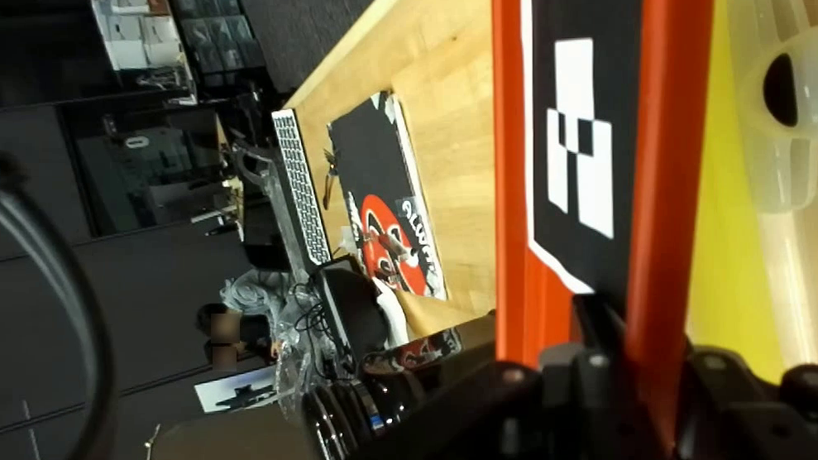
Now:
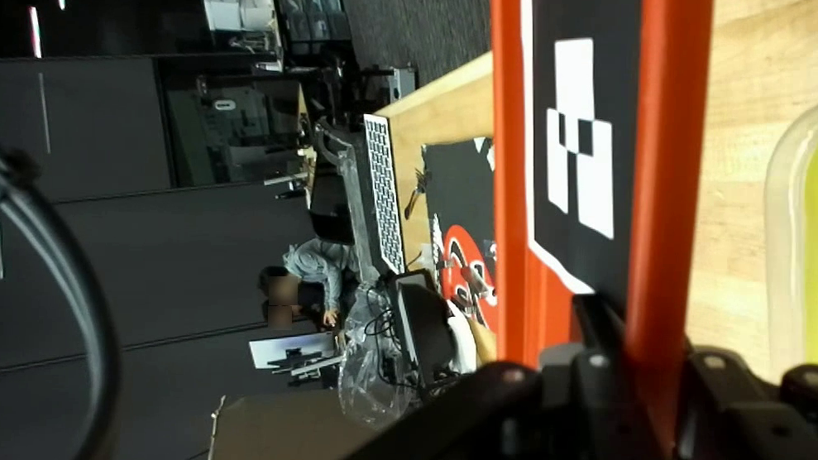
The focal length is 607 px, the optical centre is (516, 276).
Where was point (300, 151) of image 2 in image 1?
[225, 183]
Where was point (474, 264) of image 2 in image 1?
[390, 229]
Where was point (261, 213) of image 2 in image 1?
[193, 252]
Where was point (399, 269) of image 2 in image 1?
[325, 261]
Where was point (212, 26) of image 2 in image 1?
[117, 66]
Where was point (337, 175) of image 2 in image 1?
[265, 199]
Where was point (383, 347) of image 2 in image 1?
[321, 348]
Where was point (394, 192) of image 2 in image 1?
[310, 185]
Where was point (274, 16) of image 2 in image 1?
[181, 49]
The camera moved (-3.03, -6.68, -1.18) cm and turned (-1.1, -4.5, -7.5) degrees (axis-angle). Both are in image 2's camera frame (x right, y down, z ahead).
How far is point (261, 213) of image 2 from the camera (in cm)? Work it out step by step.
Same point in image 1: (193, 252)
Lens distortion: small
With the camera's turn undone = (193, 252) rotated by (1.1, 4.5, 7.5) degrees = (258, 204)
Shift in y = 204 - 213 = -9 px, too small to triangulate
Depth by eye ≈ 480.5 cm
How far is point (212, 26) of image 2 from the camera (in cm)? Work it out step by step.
Same point in image 1: (117, 66)
Lens distortion: small
With the camera's turn undone = (117, 66) rotated by (1.1, 4.5, 7.5) degrees = (209, 17)
Shift in y = 17 - 26 = -9 px, too small to triangulate
Depth by eye ≈ 540.6 cm
